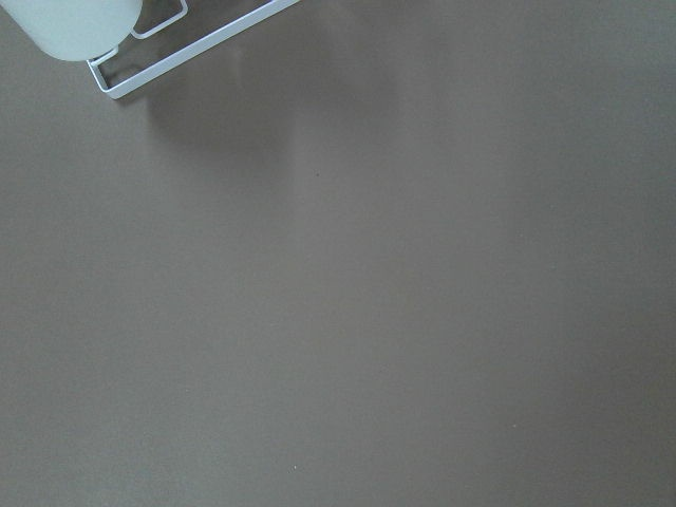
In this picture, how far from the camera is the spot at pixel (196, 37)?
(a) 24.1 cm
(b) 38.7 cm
b
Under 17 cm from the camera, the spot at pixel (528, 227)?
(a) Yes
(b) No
b
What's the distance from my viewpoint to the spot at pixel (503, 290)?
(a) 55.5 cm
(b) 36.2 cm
b
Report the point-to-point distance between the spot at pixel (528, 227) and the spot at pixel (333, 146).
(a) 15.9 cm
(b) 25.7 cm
a
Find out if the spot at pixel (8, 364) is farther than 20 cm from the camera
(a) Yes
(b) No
a
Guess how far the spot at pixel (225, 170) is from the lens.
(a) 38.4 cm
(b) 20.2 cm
a
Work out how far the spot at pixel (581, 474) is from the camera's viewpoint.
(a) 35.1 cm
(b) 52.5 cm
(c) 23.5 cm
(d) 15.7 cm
a
